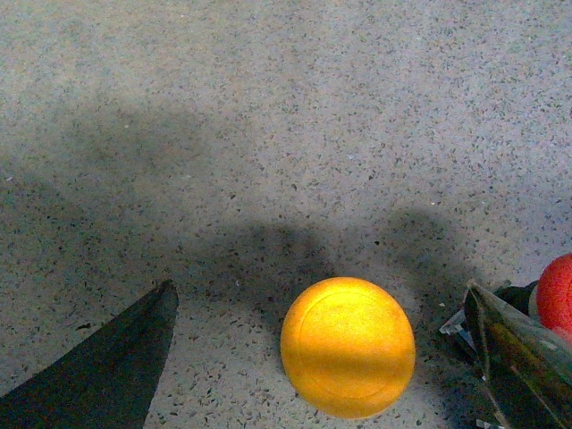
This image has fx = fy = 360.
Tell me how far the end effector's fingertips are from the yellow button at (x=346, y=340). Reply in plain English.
Right now, the yellow button at (x=346, y=340) is 15 mm from the gripper tips.
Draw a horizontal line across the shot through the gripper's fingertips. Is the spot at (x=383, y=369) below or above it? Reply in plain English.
The spot at (x=383, y=369) appears below the gripper's fingertips in the shot.
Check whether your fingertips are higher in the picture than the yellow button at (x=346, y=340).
Yes.
